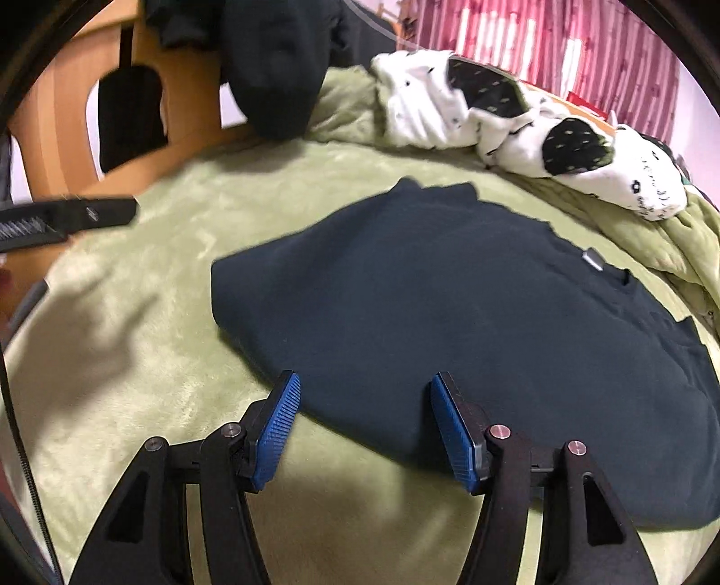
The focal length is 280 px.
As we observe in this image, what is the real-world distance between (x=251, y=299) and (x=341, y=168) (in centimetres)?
31.1

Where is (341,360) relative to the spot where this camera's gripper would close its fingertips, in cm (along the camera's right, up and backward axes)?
(-1.3, 1.0, -0.7)

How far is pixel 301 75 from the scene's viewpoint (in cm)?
25.1

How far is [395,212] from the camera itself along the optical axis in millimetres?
214

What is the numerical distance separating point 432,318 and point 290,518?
5.10 inches

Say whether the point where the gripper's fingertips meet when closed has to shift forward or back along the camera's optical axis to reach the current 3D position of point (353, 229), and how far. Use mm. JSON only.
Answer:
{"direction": "forward", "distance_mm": 57}

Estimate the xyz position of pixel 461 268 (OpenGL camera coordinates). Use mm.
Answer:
(66, 26, -184)

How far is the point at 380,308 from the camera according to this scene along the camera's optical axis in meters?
0.158

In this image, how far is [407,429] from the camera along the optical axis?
118 millimetres

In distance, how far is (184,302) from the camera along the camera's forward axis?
17.0cm

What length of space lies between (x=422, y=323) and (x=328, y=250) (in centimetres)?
7.2

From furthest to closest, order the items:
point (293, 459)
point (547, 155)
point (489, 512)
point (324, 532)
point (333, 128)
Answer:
point (333, 128)
point (547, 155)
point (293, 459)
point (324, 532)
point (489, 512)

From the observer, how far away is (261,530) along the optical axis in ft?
0.282

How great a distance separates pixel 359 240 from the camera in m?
0.184

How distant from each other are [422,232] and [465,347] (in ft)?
0.324

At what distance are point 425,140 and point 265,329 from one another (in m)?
0.456

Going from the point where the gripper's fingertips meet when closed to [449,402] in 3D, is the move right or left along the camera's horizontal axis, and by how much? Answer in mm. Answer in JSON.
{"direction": "right", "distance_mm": 31}

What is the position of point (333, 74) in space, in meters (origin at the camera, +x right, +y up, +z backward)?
(-0.062, 0.442, -0.390)

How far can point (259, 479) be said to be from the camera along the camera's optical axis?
64 mm

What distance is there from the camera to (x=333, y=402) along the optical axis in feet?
0.412

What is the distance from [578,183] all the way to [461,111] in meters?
0.248

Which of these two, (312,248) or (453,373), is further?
(312,248)

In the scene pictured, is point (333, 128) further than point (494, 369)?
Yes

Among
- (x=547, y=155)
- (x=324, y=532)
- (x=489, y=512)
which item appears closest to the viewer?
(x=489, y=512)

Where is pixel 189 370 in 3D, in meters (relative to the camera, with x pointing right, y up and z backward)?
(-0.103, -0.037, -0.136)

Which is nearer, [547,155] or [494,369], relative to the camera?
[494,369]

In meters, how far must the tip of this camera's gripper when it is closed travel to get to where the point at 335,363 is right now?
0.019
